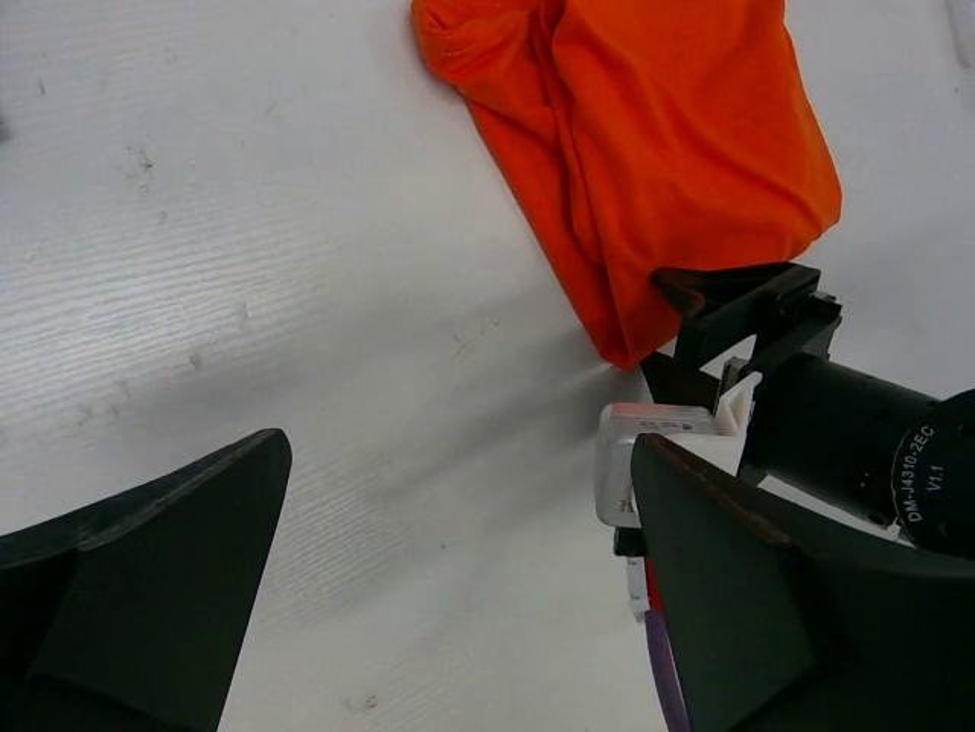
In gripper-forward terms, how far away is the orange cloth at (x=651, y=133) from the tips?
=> The approach depth from the fingertips to the orange cloth at (x=651, y=133) is about 0.225 m.
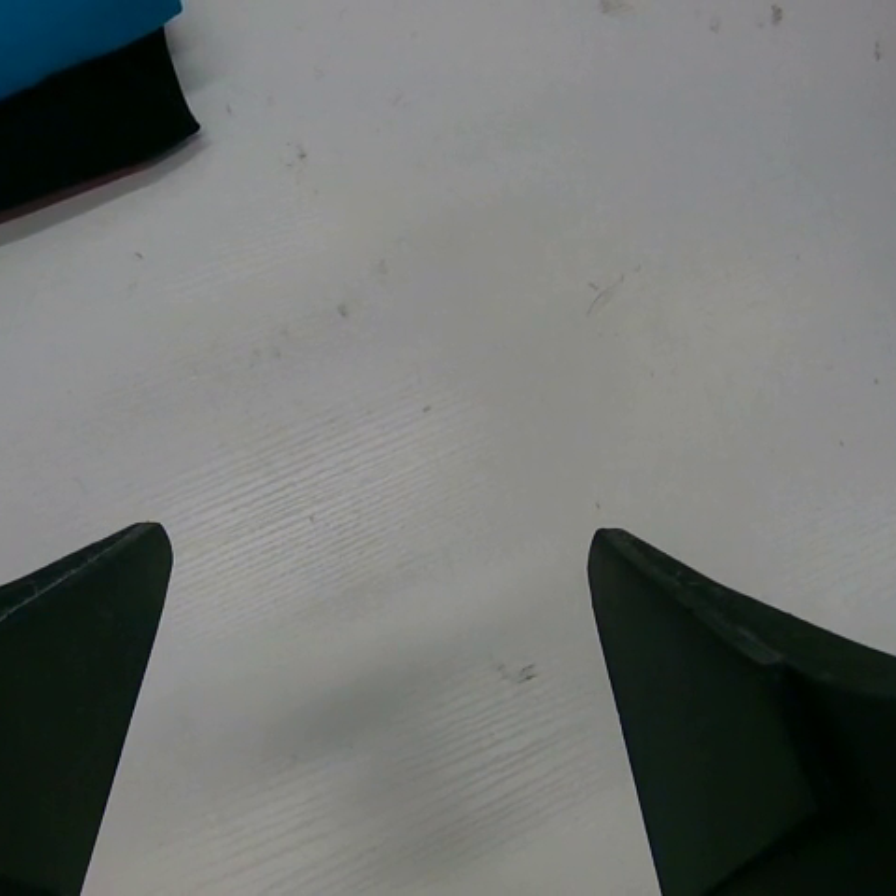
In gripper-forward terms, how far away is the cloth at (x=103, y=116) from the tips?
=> The approach depth from the fingertips to the cloth at (x=103, y=116) is about 0.241 m.
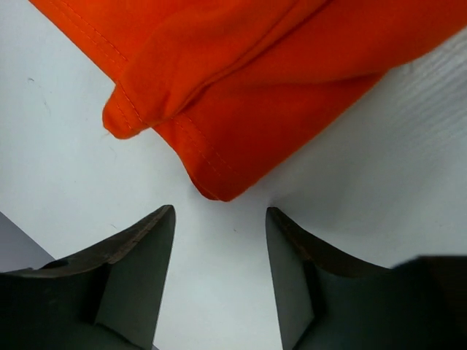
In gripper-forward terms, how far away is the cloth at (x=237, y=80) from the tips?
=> The approach depth from the fingertips to the cloth at (x=237, y=80) is about 0.012 m.
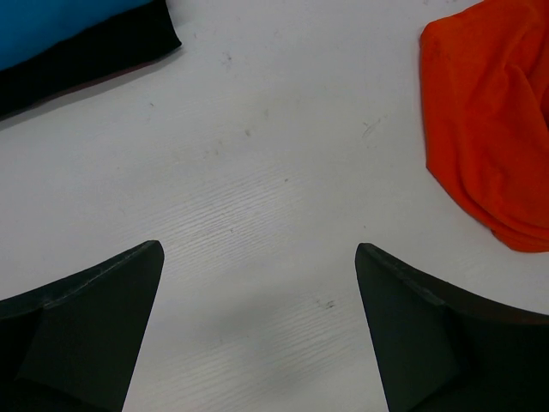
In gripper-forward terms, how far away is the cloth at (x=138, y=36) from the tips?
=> The approach depth from the fingertips to the cloth at (x=138, y=36) is about 0.244 m.
